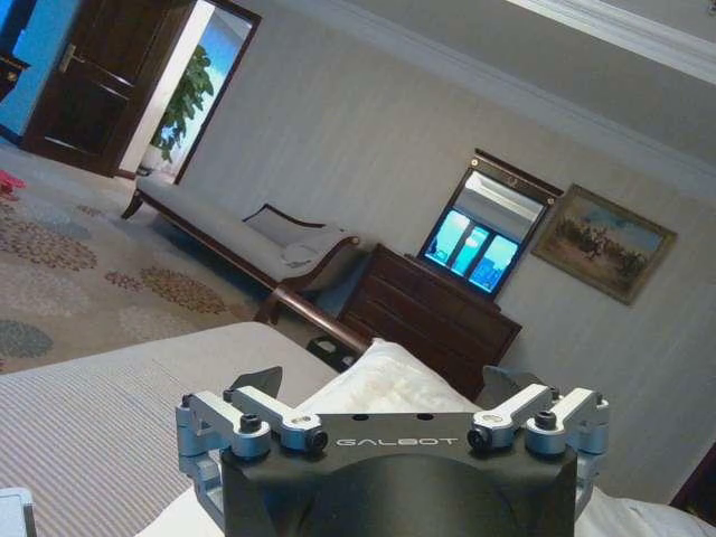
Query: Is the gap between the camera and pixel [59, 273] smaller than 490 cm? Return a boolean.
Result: True
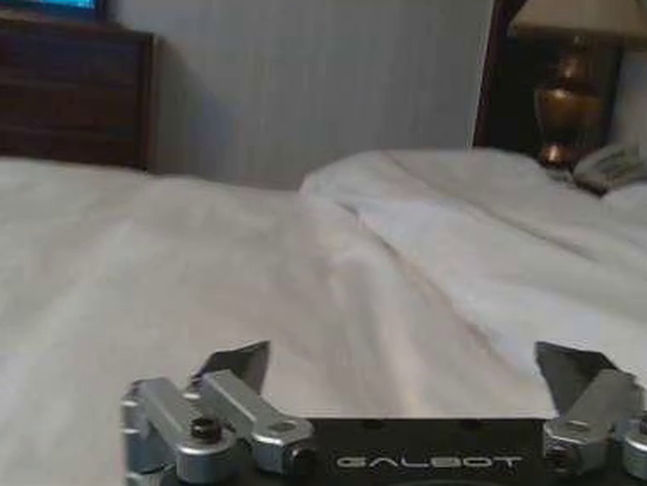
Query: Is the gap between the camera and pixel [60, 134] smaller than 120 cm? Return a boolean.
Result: False
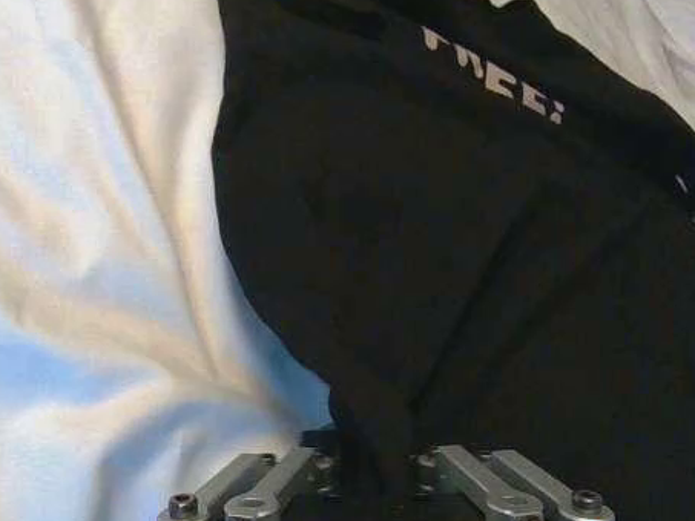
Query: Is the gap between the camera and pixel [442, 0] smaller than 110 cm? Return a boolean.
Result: True
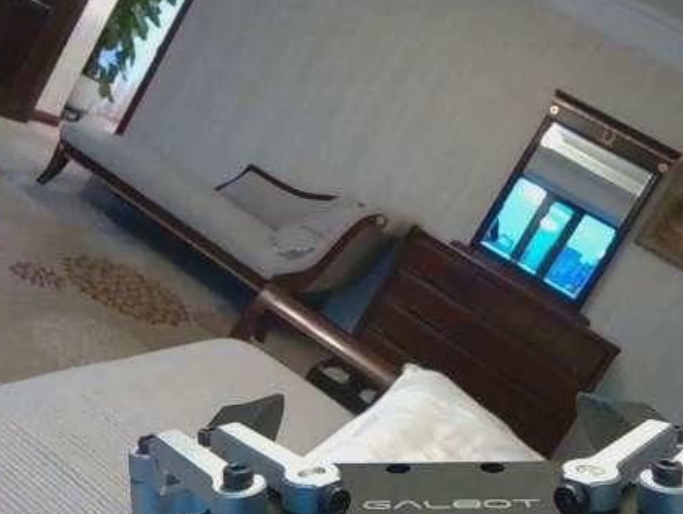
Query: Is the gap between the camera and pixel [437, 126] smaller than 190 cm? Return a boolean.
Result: False
